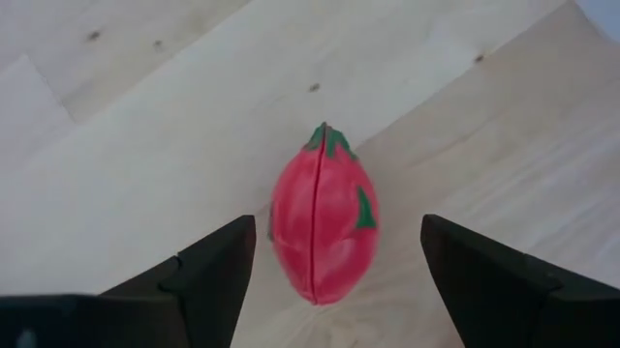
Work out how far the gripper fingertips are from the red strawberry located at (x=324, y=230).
0.008 m
